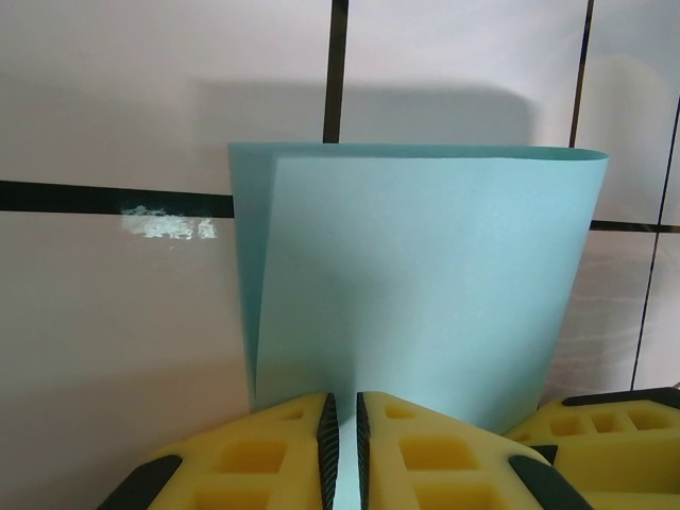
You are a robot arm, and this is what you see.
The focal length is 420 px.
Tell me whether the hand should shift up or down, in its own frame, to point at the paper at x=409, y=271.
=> In the gripper's own frame, pointing straight at the paper at x=409, y=271 requires the gripper to move up.
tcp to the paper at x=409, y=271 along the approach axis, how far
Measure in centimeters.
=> For the fingertips to be even with the paper at x=409, y=271, the arm must advance 1.2 cm.
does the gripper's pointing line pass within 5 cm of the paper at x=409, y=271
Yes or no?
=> Yes
